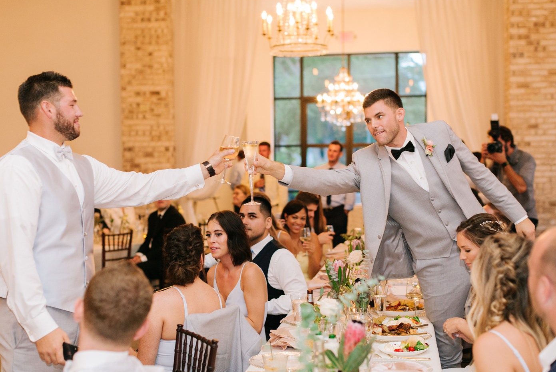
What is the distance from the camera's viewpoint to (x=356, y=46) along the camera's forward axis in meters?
12.0

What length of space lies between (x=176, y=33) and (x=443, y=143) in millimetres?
5941

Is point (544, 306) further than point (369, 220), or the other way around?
point (369, 220)

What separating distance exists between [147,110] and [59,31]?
1.65m

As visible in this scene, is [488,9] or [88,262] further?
[488,9]

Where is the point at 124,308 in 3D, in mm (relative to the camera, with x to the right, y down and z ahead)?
(-421, 336, 1555)

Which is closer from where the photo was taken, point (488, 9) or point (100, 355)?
point (100, 355)

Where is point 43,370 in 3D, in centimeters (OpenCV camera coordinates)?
(-98, 77, 237)

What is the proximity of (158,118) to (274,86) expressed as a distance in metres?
4.74

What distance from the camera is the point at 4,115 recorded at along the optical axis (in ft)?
25.5

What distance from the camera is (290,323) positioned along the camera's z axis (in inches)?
108

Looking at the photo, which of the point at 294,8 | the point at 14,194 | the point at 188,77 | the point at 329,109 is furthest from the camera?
the point at 329,109

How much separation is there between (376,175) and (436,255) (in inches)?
22.2

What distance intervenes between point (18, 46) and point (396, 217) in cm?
663

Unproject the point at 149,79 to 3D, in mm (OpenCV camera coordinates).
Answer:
(-1835, -1524, 8081)

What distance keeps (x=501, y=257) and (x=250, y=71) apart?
22.4ft

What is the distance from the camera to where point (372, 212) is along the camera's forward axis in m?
3.17

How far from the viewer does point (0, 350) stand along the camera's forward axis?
2385 mm

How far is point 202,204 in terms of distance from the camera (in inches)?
393

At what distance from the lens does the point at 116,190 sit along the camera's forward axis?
278 centimetres

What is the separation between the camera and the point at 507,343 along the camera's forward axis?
5.55 ft

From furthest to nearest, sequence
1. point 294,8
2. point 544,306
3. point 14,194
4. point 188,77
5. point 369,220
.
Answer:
point 188,77 → point 294,8 → point 369,220 → point 14,194 → point 544,306

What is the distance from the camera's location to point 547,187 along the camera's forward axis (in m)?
7.22
